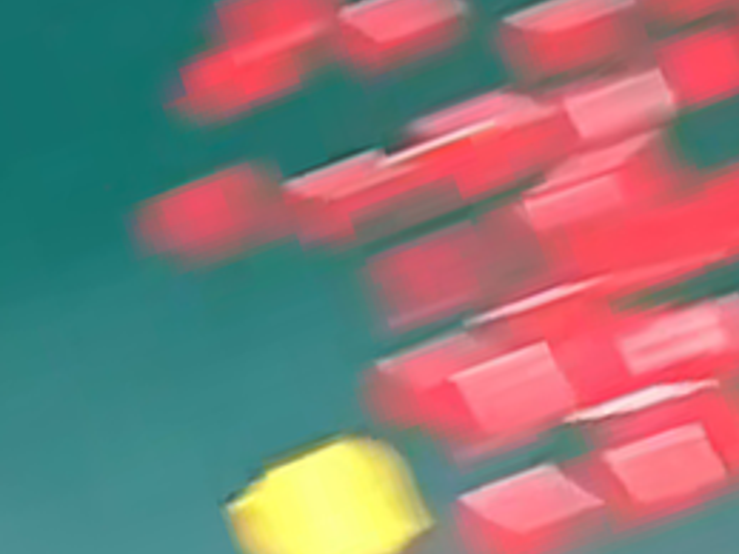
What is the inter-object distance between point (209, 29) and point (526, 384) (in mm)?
93

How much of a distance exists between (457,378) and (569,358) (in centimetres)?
2.2

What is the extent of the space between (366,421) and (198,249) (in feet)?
0.150

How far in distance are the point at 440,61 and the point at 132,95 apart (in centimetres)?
6.4

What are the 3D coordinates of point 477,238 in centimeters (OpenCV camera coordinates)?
(2.1, -0.7, 41.4)

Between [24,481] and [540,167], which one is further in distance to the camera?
[540,167]

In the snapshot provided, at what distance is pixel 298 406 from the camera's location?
39.9cm

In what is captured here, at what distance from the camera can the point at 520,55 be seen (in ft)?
1.424

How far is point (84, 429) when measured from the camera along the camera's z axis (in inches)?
15.27

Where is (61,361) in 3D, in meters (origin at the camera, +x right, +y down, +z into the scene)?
(-0.057, 0.016, 0.391)

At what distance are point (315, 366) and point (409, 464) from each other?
0.025 m

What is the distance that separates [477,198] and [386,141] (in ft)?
0.070

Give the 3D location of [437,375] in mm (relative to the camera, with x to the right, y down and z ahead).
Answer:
(13, 19, 404)

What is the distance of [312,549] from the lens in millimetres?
382

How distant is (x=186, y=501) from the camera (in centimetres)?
38.7

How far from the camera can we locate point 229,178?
16.24 inches

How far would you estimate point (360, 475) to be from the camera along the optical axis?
39.1 cm

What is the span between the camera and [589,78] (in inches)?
17.02

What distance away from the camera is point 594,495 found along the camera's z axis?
398mm
